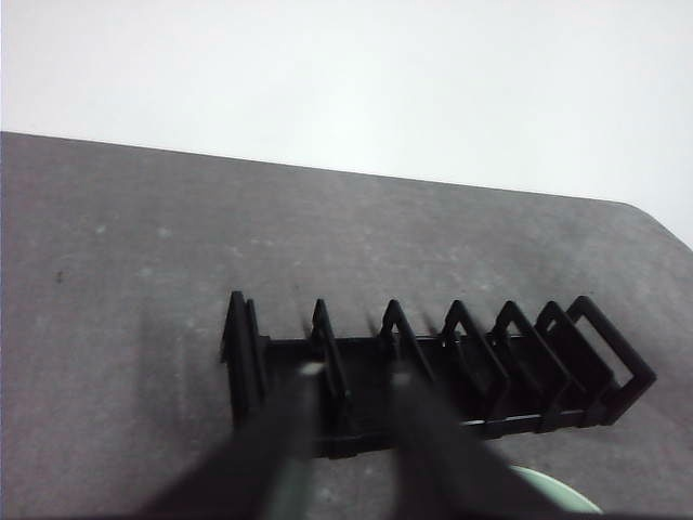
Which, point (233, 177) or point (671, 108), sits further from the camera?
point (671, 108)

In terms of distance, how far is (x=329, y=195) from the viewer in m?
0.74

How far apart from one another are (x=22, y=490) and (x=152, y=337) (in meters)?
0.15

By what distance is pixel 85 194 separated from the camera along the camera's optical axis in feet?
1.91

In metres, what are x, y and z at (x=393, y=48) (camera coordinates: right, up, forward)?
(0.056, 0.303, 0.703)

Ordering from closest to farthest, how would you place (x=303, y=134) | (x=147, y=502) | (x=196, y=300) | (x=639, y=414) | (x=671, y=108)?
(x=147, y=502)
(x=196, y=300)
(x=639, y=414)
(x=303, y=134)
(x=671, y=108)

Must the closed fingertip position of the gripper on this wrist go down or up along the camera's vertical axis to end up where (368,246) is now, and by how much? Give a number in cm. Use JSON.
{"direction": "up", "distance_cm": 4.9}

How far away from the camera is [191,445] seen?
378 millimetres

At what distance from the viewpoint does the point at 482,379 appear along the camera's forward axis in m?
0.50

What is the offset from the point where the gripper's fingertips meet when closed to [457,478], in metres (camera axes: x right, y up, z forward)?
(0.014, -0.003, -0.050)

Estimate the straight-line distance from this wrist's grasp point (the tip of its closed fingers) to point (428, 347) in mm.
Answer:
413

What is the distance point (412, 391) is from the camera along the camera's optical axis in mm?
103

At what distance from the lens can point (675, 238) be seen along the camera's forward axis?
99.3 centimetres

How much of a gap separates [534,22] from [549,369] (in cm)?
53.6

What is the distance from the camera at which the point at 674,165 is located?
1.02 metres

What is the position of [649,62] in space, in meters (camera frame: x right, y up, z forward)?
(0.500, 0.337, 0.838)

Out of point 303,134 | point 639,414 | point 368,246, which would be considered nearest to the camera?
point 639,414

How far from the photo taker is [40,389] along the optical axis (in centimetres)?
37.8

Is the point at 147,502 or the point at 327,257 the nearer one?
the point at 147,502

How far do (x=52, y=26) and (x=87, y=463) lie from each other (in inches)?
19.76

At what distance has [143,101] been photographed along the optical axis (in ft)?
2.15

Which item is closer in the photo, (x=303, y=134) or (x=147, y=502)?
(x=147, y=502)

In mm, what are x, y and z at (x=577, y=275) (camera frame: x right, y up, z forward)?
(342, -24, 758)

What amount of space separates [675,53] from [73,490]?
1029 millimetres

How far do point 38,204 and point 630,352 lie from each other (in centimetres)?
64.9

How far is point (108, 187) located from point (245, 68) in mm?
237

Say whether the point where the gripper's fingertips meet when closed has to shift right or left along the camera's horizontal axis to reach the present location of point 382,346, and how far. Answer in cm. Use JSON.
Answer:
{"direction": "right", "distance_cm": 2.7}
